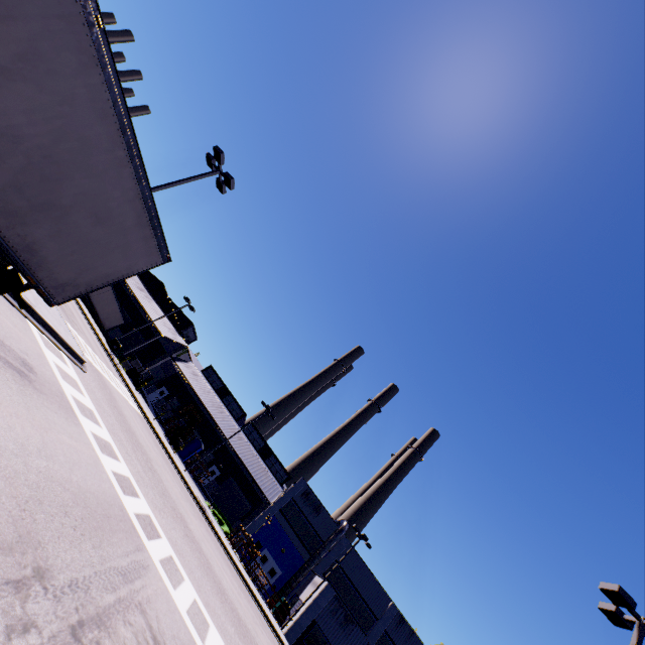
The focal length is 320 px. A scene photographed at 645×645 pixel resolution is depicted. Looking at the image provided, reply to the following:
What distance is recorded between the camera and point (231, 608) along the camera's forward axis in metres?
13.9

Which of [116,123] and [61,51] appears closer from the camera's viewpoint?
[61,51]

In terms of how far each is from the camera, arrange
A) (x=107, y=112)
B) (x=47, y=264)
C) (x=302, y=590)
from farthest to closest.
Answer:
(x=302, y=590) > (x=47, y=264) > (x=107, y=112)

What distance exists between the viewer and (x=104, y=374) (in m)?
20.5

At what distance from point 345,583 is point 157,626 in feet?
124

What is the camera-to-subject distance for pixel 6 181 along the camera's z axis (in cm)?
524

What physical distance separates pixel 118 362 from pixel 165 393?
1580cm

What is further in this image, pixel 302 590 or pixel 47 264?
pixel 302 590

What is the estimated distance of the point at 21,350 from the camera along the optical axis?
820 centimetres

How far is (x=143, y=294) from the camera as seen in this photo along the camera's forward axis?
46469mm

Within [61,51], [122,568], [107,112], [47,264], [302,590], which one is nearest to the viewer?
[61,51]

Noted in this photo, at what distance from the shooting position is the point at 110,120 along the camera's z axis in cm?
557

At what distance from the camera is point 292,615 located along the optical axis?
27172mm

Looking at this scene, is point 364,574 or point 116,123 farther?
point 364,574

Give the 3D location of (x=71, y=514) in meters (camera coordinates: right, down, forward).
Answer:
(-4.30, 3.28, 5.51)

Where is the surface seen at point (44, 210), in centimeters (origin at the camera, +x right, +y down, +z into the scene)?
(-507, -205, 589)

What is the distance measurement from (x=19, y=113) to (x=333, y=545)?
42.6 metres

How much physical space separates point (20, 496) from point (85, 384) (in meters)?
10.2

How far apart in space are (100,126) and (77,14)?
146cm

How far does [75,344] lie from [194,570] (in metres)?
10.8

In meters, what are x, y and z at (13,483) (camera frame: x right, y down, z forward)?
(-4.31, 2.24, 4.50)

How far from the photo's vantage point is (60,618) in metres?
3.79

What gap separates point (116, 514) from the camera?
24.8ft
